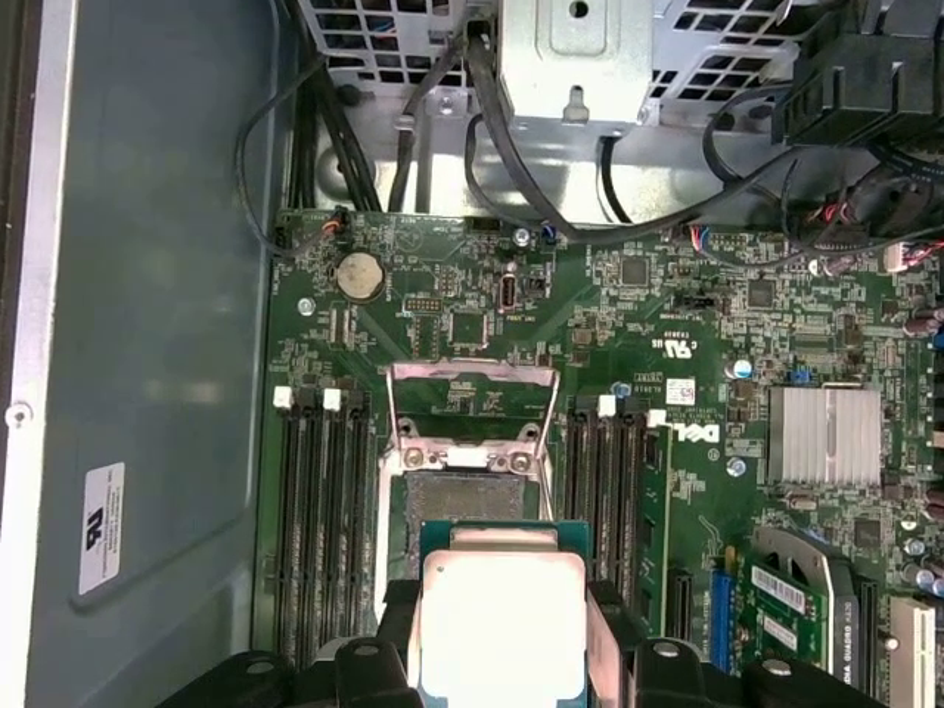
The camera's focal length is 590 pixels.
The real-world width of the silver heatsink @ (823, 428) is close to 4.6 cm.
